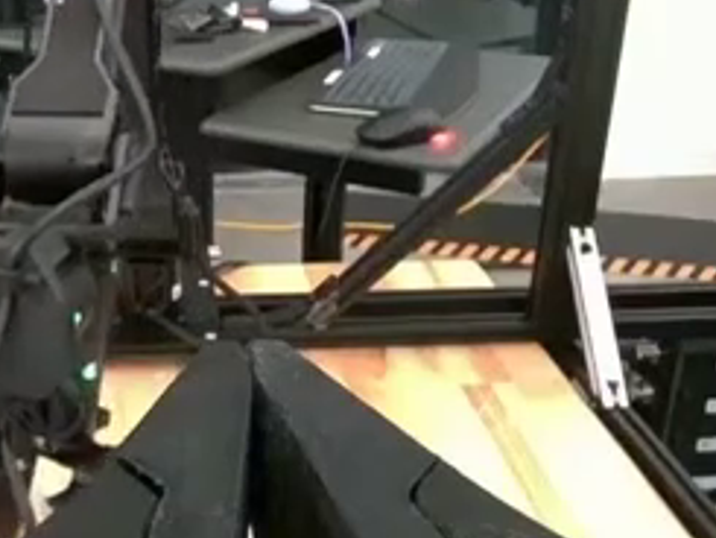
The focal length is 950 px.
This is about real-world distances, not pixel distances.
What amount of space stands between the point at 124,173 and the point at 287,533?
1.387 ft

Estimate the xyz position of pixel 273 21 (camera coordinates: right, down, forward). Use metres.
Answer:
(-0.125, -0.363, 1.380)

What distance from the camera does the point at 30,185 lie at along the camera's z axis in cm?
49.1

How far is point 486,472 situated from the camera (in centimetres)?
71.9

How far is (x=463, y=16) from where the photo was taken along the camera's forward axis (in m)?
3.63

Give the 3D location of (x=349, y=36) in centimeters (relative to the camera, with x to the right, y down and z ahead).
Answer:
(-1.6, -34.6, 142.3)

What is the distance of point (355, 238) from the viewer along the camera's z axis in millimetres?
1255

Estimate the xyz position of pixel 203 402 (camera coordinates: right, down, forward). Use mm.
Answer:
(-14, 12, 85)

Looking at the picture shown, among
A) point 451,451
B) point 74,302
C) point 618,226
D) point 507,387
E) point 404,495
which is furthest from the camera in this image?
point 618,226

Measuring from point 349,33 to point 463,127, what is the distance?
33.4 centimetres

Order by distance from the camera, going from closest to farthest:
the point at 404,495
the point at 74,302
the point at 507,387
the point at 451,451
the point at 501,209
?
the point at 404,495 → the point at 74,302 → the point at 451,451 → the point at 507,387 → the point at 501,209

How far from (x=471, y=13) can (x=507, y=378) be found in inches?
118.10

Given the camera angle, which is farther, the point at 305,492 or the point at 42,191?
the point at 42,191

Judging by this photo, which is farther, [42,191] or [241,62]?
[241,62]

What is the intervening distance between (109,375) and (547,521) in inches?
14.09

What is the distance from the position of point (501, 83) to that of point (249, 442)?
132.2cm

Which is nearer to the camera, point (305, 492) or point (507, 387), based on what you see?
point (305, 492)

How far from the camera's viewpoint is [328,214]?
123.9 centimetres

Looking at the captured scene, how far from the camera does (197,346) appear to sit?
32.35 inches

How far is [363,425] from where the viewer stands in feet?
0.27

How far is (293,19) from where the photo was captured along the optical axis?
140.3 centimetres

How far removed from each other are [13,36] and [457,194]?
2.358ft

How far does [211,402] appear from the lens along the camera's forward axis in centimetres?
8.5
